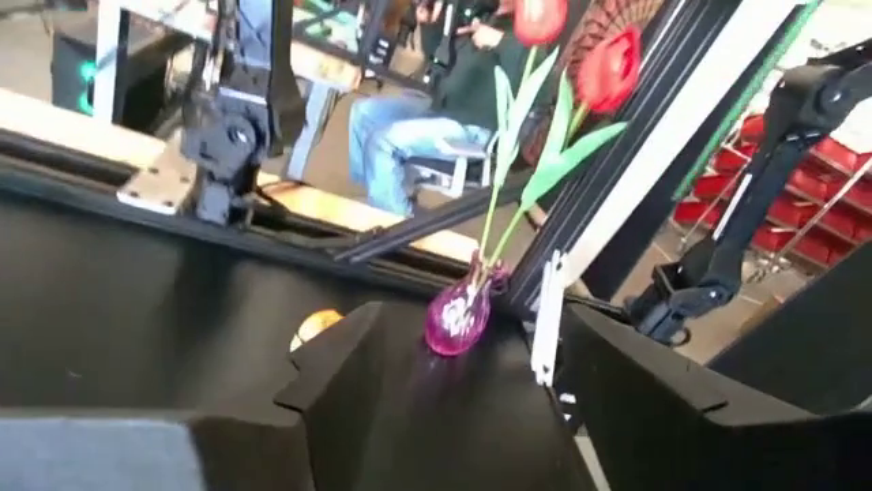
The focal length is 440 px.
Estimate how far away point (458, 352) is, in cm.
45.1
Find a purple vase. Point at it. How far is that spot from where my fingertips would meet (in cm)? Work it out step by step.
Where the fingertips would meet: at (479, 326), depth: about 11.0 cm
Purple vase: at (458, 311), depth: about 42.6 cm
Ahead = object depth - fingertip depth = 42.6 - 11.0 = 31.6 cm
Right of the fingertips: about 0.9 cm
Down from the fingertips: about 4.1 cm
Straight-line distance = sqrt(ahead^2 + right^2 + down^2) = sqrt(31.6^2 + 0.9^2 + 4.1^2) = 31.9 cm
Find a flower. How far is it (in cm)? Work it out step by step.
Location: (542, 33)
Edges: (514, 23), (564, 23)
Size in the image = 564 - 514 = 50 px
Real size: about 3.9 cm
Depth = focal length * real size / size in the image = 440 * 3.9 / 50 = 34.3 cm
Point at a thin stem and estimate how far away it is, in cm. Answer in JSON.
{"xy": [495, 259], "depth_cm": 41.0}
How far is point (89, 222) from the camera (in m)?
0.392
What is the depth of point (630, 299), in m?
0.697
